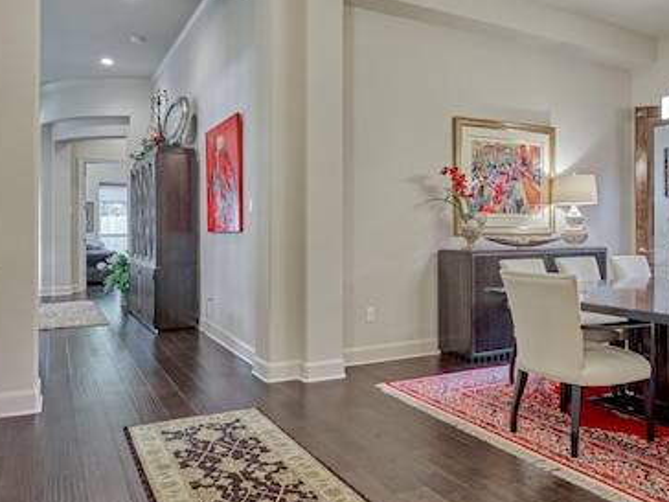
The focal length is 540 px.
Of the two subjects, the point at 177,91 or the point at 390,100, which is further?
the point at 177,91

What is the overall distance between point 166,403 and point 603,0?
16.4ft

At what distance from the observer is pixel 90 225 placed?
12641 mm

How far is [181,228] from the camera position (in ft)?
19.5

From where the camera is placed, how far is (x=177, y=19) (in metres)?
5.76

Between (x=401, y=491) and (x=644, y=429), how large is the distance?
59.7 inches

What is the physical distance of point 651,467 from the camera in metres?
2.48

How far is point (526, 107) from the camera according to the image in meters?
5.38

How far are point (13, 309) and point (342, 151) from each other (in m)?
2.48

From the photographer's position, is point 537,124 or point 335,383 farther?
point 537,124

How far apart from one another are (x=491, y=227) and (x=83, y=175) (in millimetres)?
7844

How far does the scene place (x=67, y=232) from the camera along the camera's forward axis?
9.44 m

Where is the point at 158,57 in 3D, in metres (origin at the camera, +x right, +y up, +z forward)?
(-2.36, 2.59, 7.08)

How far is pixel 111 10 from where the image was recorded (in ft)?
17.7

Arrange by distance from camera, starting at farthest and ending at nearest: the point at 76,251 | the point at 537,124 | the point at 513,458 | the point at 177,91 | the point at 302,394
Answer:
the point at 76,251, the point at 177,91, the point at 537,124, the point at 302,394, the point at 513,458

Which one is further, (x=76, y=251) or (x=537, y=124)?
(x=76, y=251)

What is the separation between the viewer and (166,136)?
6612mm

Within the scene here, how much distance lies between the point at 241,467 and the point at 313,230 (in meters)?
1.82

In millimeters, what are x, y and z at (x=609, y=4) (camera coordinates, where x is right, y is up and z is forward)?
(2545, 2290, 4961)

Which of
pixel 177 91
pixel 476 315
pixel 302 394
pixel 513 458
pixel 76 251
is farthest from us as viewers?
pixel 76 251

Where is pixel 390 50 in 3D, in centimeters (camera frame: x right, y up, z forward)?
(48, 172, 457)

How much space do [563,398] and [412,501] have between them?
151 cm

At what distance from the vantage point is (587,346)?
278 cm
